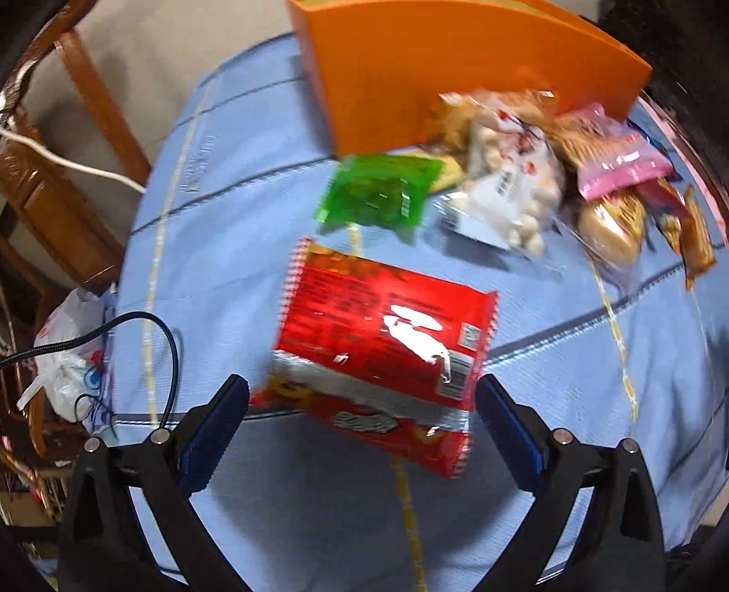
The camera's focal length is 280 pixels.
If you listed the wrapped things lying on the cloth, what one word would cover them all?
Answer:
Snacks
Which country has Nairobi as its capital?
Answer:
Kenya
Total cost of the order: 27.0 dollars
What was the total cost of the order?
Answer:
27.0 dollars
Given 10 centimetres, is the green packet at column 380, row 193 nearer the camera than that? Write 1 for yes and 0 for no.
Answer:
0
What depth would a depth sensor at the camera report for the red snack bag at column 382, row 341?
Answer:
12.0 centimetres
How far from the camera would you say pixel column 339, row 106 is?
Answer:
13.9 centimetres
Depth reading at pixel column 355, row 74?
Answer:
11.9 centimetres
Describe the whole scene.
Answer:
A large red packet with a silver band lies on a blue cloth between the two gripper fingers. Behind it are a green packet, several other small wrapped items and an orange box. A wooden chair and a white plastic bag can be seen on the left.
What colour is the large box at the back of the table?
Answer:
The large box is orange.
